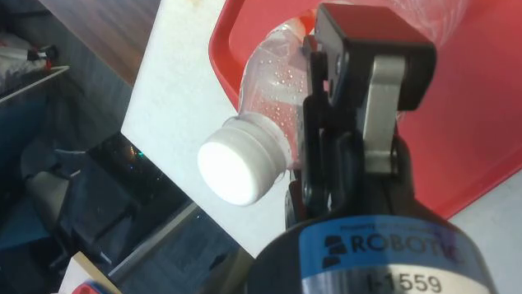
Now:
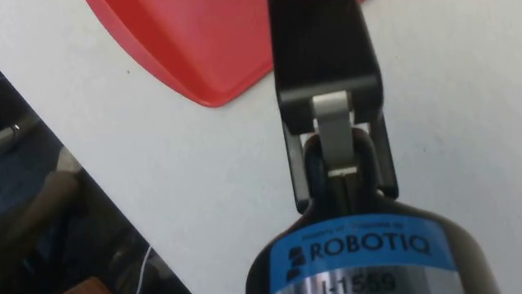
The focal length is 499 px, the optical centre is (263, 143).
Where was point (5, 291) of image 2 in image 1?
out of view
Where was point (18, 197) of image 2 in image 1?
[222, 246]
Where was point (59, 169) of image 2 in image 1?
hidden
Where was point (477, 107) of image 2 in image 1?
out of view
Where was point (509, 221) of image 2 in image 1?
out of view
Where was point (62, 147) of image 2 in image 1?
hidden
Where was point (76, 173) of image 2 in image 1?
hidden
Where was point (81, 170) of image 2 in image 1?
hidden
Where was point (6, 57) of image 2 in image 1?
[191, 183]
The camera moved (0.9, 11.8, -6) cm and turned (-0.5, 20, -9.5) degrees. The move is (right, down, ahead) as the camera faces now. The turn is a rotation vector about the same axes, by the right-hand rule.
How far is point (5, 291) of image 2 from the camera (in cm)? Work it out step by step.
In image 1: out of view, so can't triangulate
Depth ≈ 157.1 cm
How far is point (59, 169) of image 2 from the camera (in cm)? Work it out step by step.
In image 1: hidden, so can't triangulate
Depth ≈ 181.5 cm
